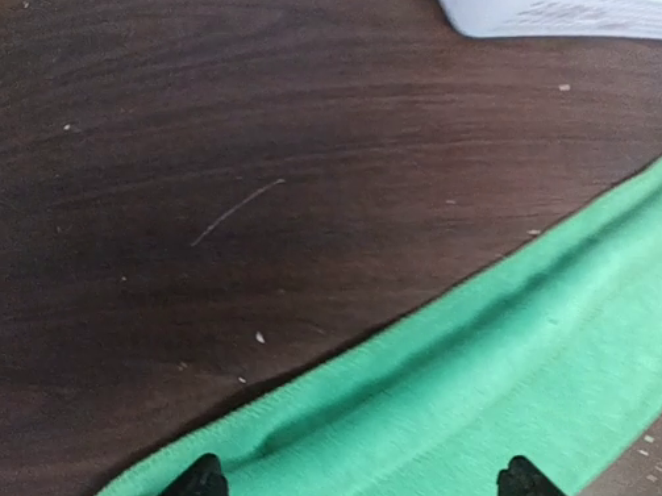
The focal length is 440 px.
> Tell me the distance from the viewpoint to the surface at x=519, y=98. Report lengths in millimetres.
Approximately 252 millimetres
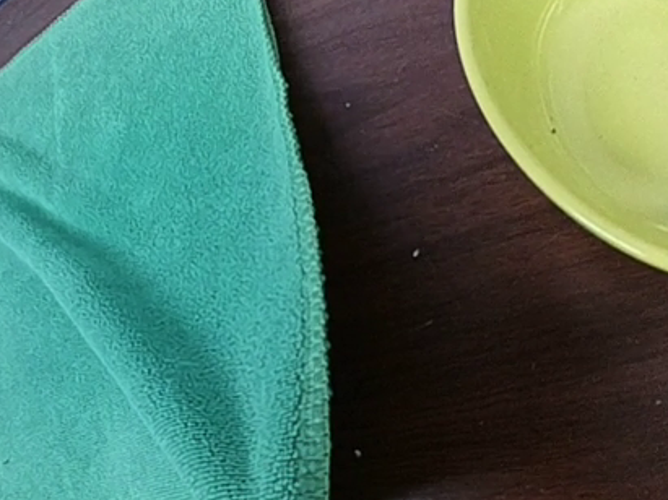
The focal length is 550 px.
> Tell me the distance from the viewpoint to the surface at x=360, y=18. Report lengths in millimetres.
Approximately 183 millimetres
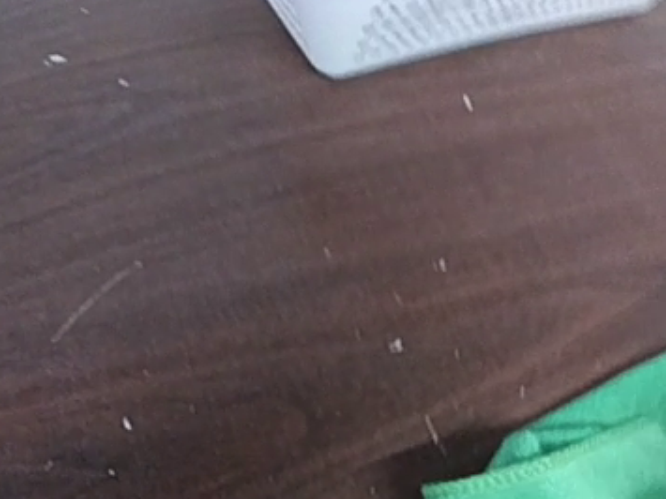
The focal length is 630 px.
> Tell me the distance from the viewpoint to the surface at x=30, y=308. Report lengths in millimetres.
Approximately 274 millimetres
